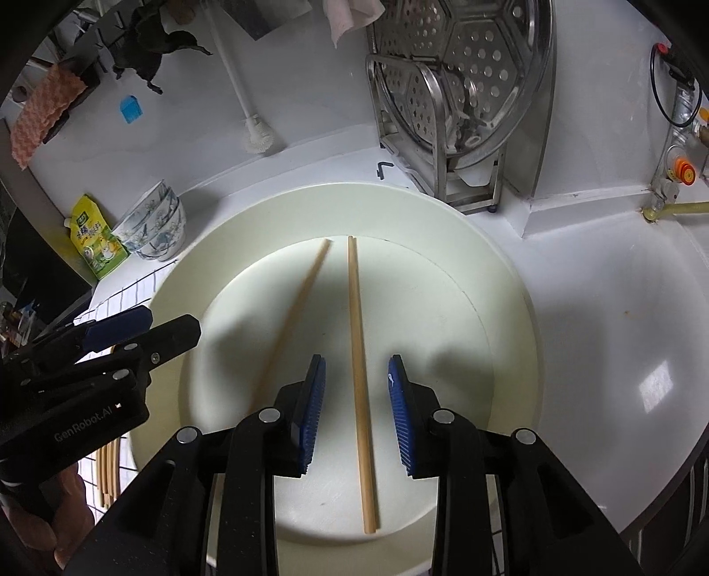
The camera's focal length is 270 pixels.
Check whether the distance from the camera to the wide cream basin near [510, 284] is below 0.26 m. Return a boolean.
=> True
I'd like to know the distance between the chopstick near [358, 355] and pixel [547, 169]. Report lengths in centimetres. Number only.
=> 25.0
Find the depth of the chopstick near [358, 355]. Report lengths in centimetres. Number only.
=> 19.2
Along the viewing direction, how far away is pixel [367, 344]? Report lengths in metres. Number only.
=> 0.197
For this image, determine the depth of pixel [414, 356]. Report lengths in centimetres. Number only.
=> 18.6
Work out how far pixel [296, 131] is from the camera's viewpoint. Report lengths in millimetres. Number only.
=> 368
